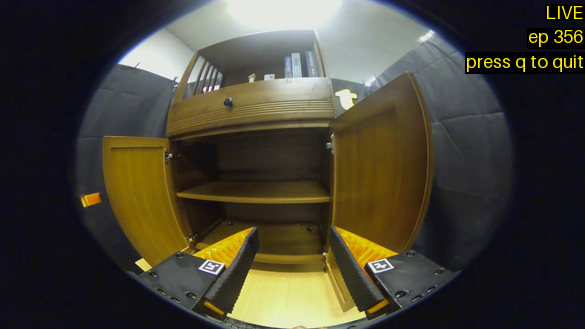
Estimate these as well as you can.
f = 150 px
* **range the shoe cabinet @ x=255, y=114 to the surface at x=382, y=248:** 0.38 metres.
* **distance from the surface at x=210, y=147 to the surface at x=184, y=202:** 0.33 metres.
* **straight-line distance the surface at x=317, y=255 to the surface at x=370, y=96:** 0.57 metres.
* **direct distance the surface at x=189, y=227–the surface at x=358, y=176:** 0.66 metres.
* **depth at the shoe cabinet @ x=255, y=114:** 0.34 metres.
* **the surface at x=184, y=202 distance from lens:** 0.46 metres.
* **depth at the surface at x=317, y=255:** 0.46 metres.
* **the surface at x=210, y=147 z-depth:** 0.64 metres.
